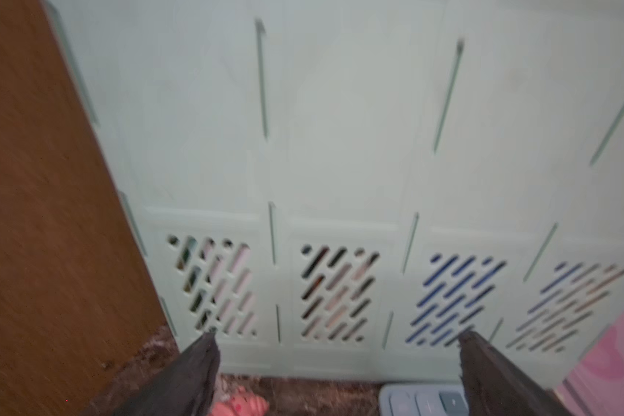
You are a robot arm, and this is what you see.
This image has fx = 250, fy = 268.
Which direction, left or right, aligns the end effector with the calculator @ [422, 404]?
right
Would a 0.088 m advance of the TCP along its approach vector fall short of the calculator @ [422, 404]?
nope
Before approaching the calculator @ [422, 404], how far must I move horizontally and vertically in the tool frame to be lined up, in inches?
2.6 right / 5.2 down
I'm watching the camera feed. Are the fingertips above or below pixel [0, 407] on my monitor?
above
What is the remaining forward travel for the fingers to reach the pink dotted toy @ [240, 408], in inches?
1.3
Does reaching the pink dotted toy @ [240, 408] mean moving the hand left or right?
left
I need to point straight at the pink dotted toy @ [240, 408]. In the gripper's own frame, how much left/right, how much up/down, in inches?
2.7 left / 4.2 down
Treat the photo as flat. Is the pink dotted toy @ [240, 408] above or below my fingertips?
below
